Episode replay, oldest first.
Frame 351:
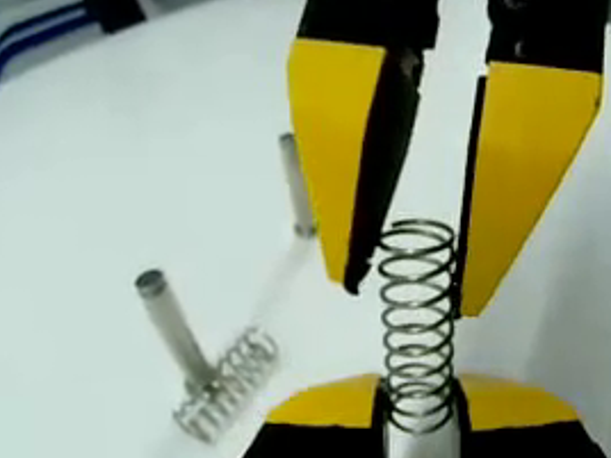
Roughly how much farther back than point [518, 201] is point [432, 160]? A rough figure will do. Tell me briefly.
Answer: Looks like 0.24 metres.
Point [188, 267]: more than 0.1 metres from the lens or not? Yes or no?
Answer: yes
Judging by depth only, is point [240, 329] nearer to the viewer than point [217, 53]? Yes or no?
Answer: yes
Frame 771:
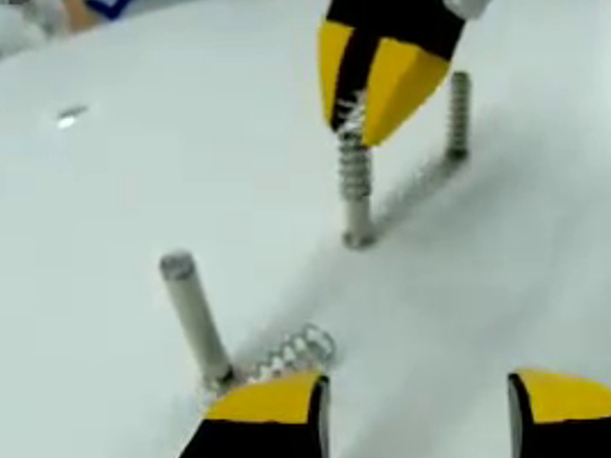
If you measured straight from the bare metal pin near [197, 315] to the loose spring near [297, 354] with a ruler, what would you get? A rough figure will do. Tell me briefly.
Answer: Straight line: 0.05 metres.
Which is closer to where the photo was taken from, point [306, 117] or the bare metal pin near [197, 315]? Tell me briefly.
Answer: Going with the bare metal pin near [197, 315].
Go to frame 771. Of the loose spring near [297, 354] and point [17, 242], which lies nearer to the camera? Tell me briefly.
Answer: The loose spring near [297, 354] is closest.
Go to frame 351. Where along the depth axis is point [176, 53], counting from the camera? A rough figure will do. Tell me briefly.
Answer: The camera is 0.76 metres from point [176, 53].
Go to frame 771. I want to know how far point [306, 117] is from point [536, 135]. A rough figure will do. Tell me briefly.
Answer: Somewhere around 0.19 metres.
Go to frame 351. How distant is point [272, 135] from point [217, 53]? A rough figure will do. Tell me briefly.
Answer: Approximately 0.38 metres.
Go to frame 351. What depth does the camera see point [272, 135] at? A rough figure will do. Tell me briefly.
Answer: 0.40 metres from the camera.
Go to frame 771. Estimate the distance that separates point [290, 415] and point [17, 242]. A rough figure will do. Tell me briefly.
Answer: Roughly 0.26 metres.
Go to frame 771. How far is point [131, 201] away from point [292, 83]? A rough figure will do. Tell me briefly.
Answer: Roughly 0.23 metres in a straight line.
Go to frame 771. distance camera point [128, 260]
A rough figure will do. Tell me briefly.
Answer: It's 0.25 metres away.
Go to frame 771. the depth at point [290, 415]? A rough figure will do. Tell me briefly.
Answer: Approximately 0.09 metres.
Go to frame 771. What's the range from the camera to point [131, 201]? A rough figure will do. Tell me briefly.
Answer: That's 0.30 metres.
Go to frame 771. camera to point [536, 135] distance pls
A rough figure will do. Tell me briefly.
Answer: About 0.33 metres.
